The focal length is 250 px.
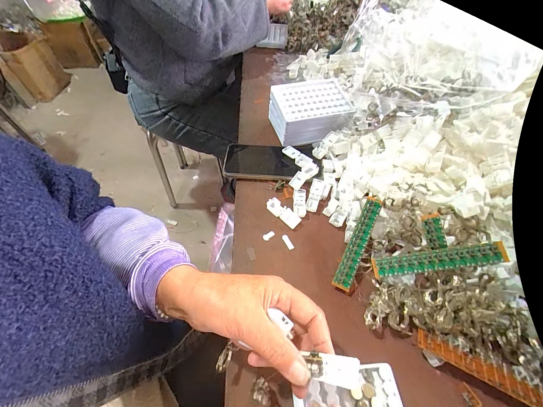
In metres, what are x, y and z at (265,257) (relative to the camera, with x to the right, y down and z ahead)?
(-0.008, 0.073, 0.339)

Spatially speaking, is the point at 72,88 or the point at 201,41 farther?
the point at 72,88

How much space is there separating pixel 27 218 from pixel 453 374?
0.417 m

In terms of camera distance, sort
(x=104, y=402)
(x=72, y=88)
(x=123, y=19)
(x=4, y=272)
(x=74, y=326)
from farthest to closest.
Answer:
1. (x=72, y=88)
2. (x=123, y=19)
3. (x=104, y=402)
4. (x=74, y=326)
5. (x=4, y=272)

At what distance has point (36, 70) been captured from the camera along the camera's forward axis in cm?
180.8

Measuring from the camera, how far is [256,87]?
1.926 feet

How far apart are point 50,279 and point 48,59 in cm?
267.4

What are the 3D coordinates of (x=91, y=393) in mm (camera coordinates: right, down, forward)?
(-146, 155, 203)

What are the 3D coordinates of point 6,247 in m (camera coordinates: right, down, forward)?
(-0.172, 0.029, 0.162)

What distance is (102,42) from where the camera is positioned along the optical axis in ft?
6.608

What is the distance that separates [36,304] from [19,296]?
1.1 cm

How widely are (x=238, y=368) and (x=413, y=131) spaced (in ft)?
1.301

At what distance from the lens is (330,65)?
2.030 ft

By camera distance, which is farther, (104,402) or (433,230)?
(433,230)

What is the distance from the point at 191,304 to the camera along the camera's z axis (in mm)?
219

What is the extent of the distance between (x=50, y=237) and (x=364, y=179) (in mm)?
363

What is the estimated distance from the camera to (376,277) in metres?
0.289

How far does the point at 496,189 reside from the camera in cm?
33.9

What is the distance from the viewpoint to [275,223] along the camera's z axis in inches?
14.56

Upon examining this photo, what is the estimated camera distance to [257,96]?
57.5 cm

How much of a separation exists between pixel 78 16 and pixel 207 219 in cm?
218.1

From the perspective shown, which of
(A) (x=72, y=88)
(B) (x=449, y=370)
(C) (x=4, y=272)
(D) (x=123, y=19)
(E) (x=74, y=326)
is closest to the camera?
(C) (x=4, y=272)

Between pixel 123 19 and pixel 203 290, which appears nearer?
pixel 203 290
